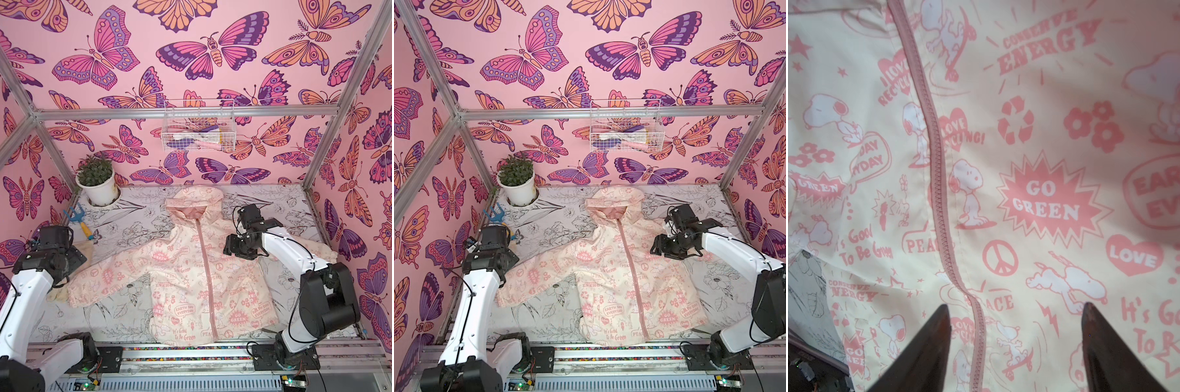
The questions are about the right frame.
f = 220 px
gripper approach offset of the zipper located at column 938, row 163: 11.6 centimeters
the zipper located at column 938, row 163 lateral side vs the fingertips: Left
